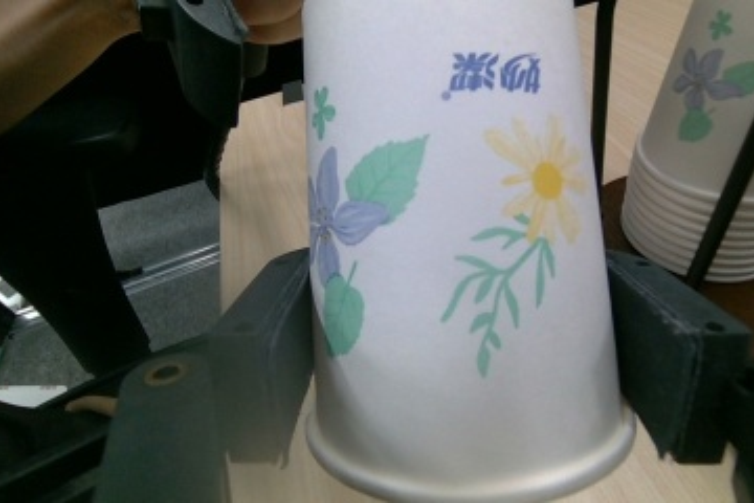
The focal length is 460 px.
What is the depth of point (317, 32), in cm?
7.0
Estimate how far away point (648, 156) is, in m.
0.190
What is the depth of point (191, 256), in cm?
131.0
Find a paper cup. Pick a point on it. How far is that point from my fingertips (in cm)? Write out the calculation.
Where the fingertips would meet: at (454, 277), depth ≈ 11.2 cm
Paper cup: at (472, 413), depth ≈ 5.8 cm
Forward = object depth - fingertip depth = 5.8 - 11.2 = -5.4 cm
Right of the fingertips ≈ -0.2 cm
Down from the fingertips ≈ 1.4 cm
Distance = sqrt(forward^2 + right^2 + down^2) = sqrt((-5.4)^2 + (-0.2)^2 + 1.4^2) = 5.6 cm
